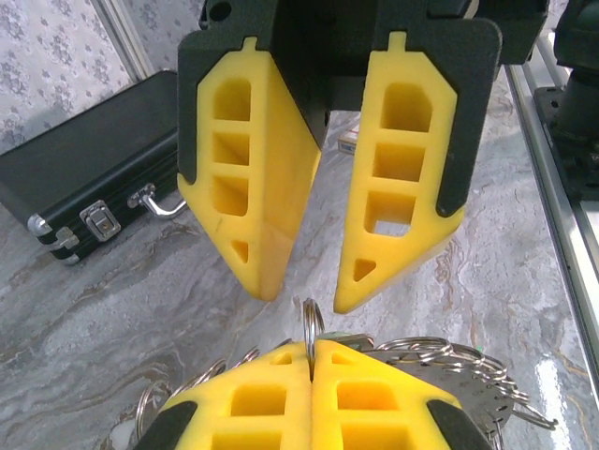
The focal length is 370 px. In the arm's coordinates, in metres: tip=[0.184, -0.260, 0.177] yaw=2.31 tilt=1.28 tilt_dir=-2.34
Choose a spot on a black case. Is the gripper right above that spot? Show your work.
Black case: pixel (69, 182)
Spot straight below the gripper: below the image
Gap right in the image: about -0.265 m
Gap up in the image: about 0.258 m
Image right, in the arm's axes = (cos(yaw), sin(yaw)) = (cos(2.31), sin(2.31)) = (-0.674, 0.739)
Image up, in the arm's axes = (-sin(yaw), cos(yaw)) = (-0.739, -0.674)
Move = gap right * image right + gap up * image up = -0.265 * (-0.674, 0.739) + 0.258 * (-0.739, -0.674) = (-0.012, -0.370) m
New position = tip + move = (0.184, -0.260) + (-0.012, -0.370) = (0.172, -0.630) m
Distance to move = sqrt((-0.012)^2 + (-0.370)^2) = 0.370 m
Lined up (within 0.02 m)? 0.370 >= 0.02, so no
